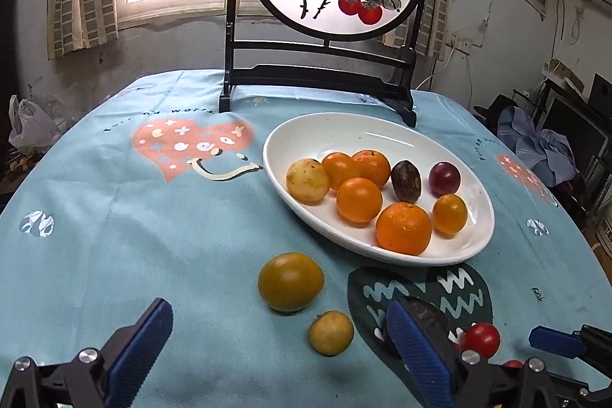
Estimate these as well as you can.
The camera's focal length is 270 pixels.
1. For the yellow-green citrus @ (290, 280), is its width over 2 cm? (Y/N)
Y
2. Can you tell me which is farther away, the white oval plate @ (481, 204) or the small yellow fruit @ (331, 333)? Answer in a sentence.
Between the white oval plate @ (481, 204) and the small yellow fruit @ (331, 333), the greater distance from the camera belongs to the white oval plate.
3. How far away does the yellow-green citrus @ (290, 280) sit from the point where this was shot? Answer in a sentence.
The camera sees the yellow-green citrus @ (290, 280) at a depth of 157 mm.
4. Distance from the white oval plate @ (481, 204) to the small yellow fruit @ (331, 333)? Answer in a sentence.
The estimated distance from the white oval plate @ (481, 204) to the small yellow fruit @ (331, 333) is 232 mm.
